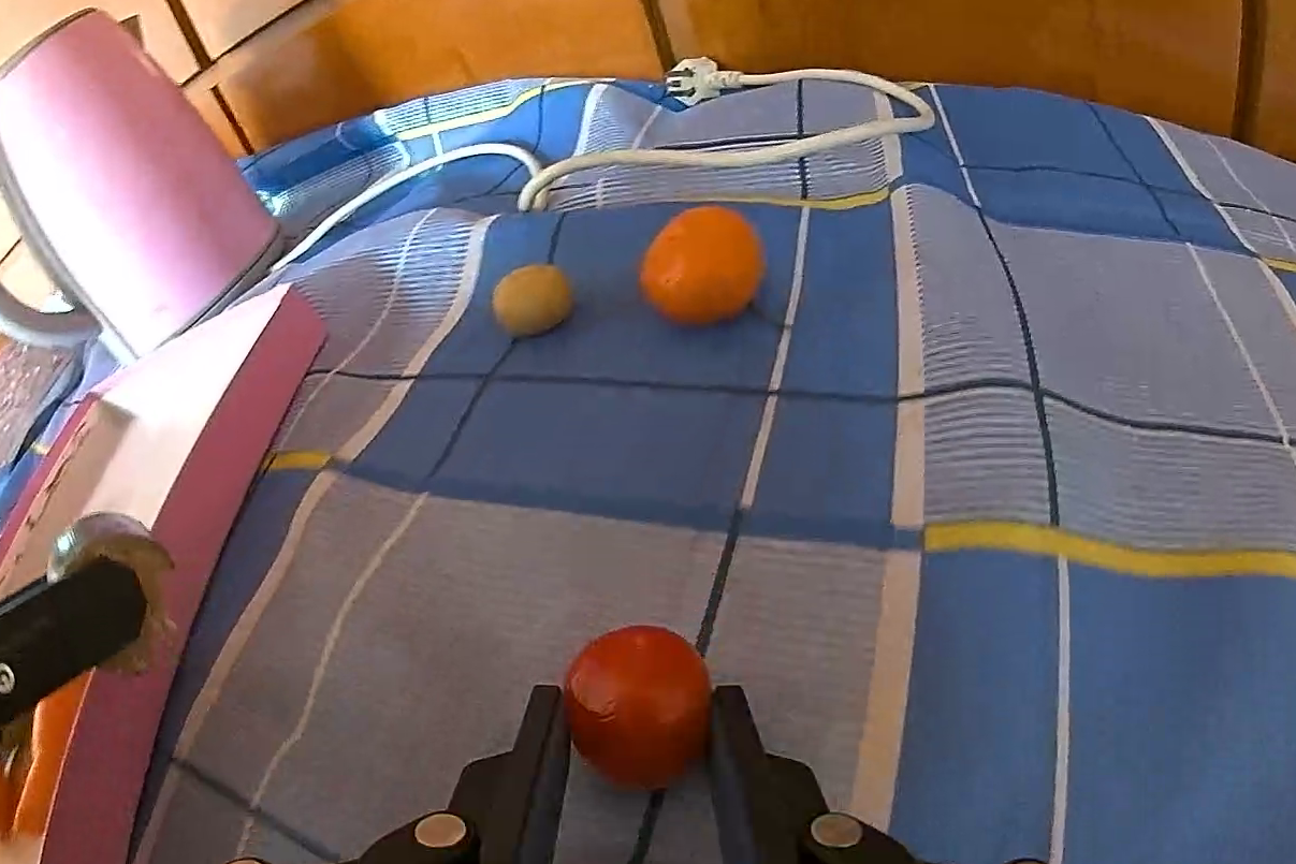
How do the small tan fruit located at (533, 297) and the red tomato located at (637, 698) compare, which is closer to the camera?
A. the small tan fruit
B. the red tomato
B
